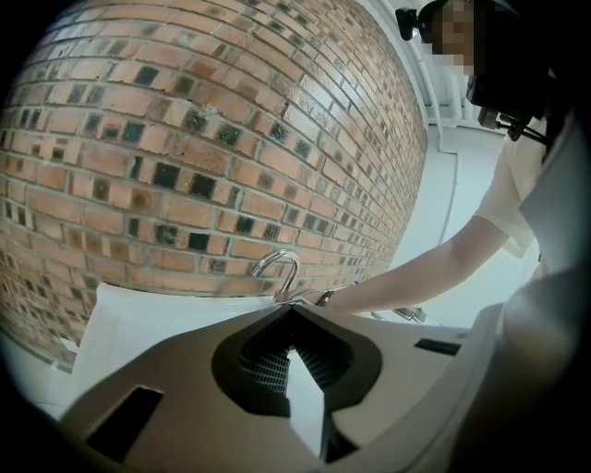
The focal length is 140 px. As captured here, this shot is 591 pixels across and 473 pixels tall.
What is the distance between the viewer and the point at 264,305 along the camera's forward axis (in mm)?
436

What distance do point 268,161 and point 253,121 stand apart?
0.098 meters

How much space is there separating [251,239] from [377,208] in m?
0.672

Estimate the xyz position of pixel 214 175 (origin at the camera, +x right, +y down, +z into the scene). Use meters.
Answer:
(-0.164, -0.123, 0.258)

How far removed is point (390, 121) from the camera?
516 millimetres

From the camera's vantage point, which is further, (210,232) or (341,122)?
(341,122)

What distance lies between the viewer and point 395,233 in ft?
3.390

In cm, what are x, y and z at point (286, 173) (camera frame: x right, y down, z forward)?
(-1.6, -15.7, 34.5)

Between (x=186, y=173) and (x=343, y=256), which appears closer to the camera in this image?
(x=186, y=173)

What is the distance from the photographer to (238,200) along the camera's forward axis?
30.6cm

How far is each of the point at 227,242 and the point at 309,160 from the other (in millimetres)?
314

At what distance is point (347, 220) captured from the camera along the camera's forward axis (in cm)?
56.2

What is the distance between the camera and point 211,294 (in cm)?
34.7

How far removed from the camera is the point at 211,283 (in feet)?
1.105

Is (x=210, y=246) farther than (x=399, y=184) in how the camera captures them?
No

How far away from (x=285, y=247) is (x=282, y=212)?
116mm

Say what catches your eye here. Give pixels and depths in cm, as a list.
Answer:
- chrome curved faucet (294,263): 37.1 cm

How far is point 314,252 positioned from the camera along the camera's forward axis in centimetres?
51.9
